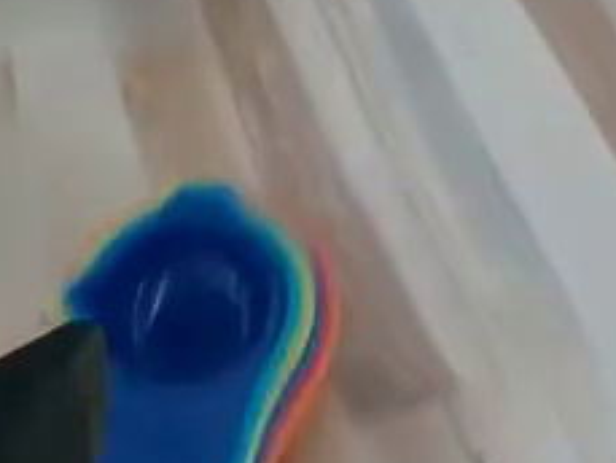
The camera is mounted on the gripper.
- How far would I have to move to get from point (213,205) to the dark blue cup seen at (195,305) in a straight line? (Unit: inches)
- 1.2 in
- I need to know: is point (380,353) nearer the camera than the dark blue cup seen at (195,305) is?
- no
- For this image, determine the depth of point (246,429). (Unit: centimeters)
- 22.2 cm
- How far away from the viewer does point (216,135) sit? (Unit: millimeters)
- 355 mm
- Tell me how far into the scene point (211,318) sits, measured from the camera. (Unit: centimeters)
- 24.1 cm
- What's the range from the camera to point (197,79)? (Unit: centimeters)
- 37.0 cm
